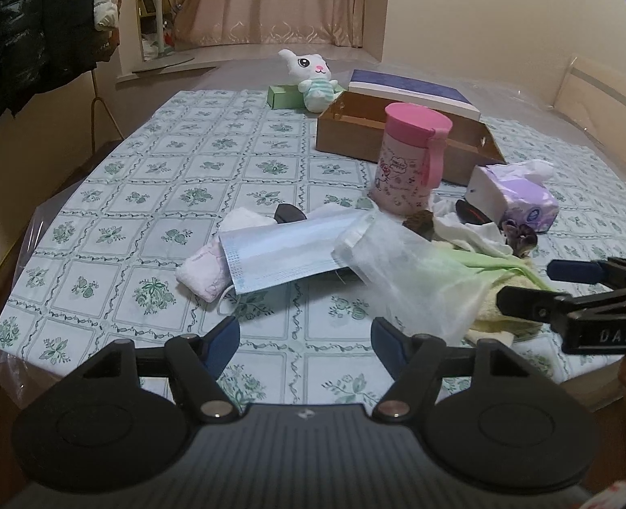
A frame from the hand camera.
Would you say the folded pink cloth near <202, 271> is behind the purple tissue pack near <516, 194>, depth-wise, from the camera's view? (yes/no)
no

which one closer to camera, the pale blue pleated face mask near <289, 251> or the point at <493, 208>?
Going with the pale blue pleated face mask near <289, 251>.

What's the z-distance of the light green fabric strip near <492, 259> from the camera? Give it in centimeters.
28 centimeters or so.

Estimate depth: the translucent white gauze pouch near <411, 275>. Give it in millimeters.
I'd say 271 millimeters.

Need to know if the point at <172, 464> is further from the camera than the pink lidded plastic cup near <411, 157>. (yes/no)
no

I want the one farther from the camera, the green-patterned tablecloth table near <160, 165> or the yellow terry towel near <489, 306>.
The green-patterned tablecloth table is further away.

